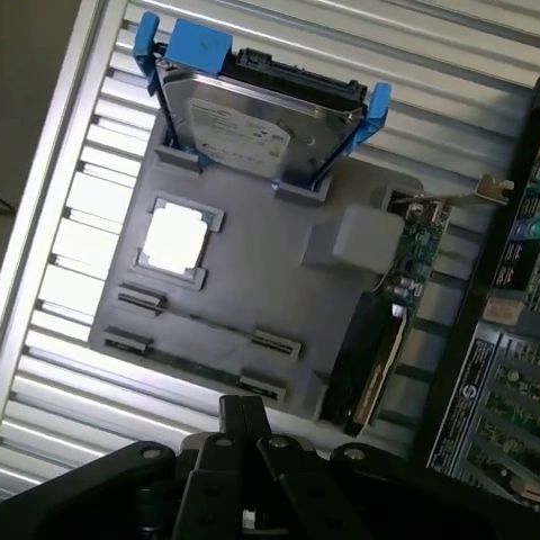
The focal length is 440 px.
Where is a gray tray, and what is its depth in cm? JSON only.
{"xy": [266, 281], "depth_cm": 34.9}
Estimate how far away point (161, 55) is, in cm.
20.2
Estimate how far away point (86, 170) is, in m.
0.37
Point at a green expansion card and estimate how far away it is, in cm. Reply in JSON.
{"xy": [407, 264], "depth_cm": 28.1}
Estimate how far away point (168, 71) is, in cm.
21.2
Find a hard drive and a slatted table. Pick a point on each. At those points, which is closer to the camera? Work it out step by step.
Hard drive: pixel (242, 125), depth ~ 24.4 cm
Slatted table: pixel (79, 242), depth ~ 36.4 cm
Depths: 24.4 < 36.4
Answer: hard drive
